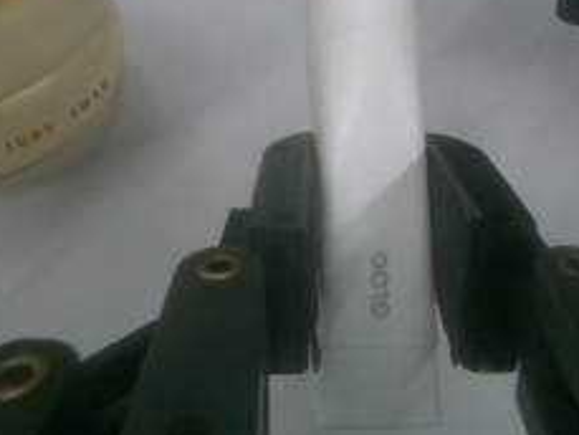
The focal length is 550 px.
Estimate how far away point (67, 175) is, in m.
0.175
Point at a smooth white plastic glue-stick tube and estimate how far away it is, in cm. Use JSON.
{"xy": [377, 380], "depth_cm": 8.1}
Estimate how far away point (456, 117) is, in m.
0.226
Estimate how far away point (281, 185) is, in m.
0.081
